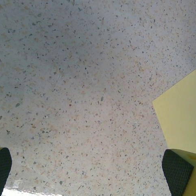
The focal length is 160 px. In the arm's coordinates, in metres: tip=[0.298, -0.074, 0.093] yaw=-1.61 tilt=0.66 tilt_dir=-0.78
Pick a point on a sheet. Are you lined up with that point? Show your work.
Sheet: pixel (192, 118)
Where the gripper would land if it went straight down: (50, 130)
Error right in the picture ≈ 0.243 m
Error up in the picture ≈ 0.000 m
Picture right, in the arm's axes = (cos(yaw), sin(yaw)) = (cos(-1.61), sin(-1.61)) = (-0.039, -0.999)
Picture up, in the arm's axes = (-sin(yaw), cos(yaw)) = (0.999, -0.039)
Move = error right × picture right + error up × picture up = 0.243 × (-0.039, -0.999) + 0.000 × (0.999, -0.039) = (-0.009, -0.243) m
New position = tip + move = (0.298, -0.074) + (-0.009, -0.243) = (0.289, -0.317) m
Length of the move = √((-0.009)² + (-0.243)²) = 0.243 m
Lined up (within 0.02 m)? 0.243 ≥ 0.02, so no
